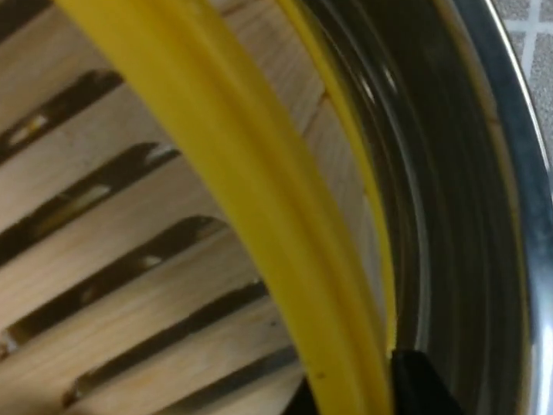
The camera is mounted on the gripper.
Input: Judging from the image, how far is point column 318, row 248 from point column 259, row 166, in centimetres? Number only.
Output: 1
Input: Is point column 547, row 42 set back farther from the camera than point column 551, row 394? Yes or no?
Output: Yes
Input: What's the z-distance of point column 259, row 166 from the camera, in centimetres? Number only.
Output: 7
